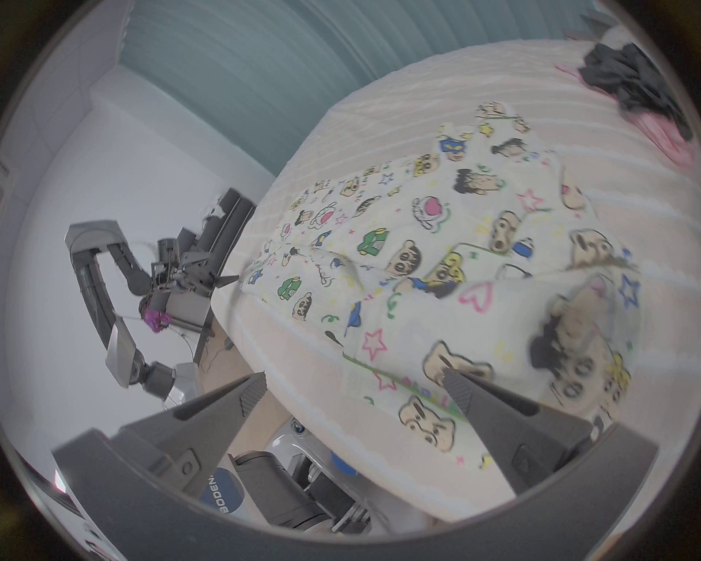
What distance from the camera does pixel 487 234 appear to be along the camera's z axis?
0.148 meters

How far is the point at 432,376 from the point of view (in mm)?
121

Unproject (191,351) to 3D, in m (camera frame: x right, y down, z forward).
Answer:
(-1.861, 0.837, 1.724)

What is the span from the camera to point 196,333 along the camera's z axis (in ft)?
5.847

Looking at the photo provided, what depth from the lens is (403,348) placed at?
143 millimetres

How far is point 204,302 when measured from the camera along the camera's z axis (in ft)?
6.104

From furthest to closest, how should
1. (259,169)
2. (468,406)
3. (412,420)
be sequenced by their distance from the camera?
(259,169), (412,420), (468,406)

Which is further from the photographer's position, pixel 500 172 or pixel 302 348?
pixel 302 348

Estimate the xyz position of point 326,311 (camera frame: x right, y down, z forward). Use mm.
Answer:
(-28, 36, 220)

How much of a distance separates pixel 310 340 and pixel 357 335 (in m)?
0.089

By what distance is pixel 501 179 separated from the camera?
0.145 meters

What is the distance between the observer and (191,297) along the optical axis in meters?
1.742

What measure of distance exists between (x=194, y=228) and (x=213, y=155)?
822mm

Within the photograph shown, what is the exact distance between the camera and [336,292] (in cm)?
21.9

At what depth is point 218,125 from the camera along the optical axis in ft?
4.509

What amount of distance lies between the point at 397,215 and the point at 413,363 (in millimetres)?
183

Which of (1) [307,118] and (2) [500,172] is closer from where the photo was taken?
(2) [500,172]

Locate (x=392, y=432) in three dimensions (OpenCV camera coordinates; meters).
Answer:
(0.038, 0.136, 0.139)

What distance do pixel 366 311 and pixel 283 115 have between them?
2.014 metres

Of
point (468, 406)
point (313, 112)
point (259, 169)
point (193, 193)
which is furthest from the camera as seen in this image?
point (259, 169)

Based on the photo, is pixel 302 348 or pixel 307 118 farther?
pixel 307 118

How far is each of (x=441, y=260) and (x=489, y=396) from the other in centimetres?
14.0

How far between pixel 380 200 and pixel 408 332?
0.204 metres
